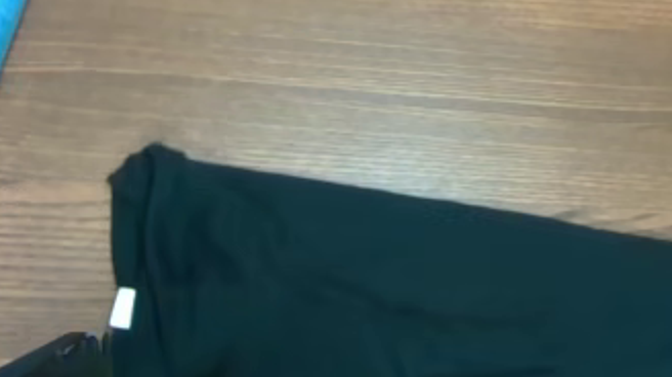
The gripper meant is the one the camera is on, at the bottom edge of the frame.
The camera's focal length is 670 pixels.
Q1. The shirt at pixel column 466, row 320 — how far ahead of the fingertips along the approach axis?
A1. 0.333 m

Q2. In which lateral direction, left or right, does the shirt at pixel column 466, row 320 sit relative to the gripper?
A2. right

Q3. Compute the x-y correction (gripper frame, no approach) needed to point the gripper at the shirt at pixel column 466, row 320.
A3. 0.031 m to the right / 0.285 m down

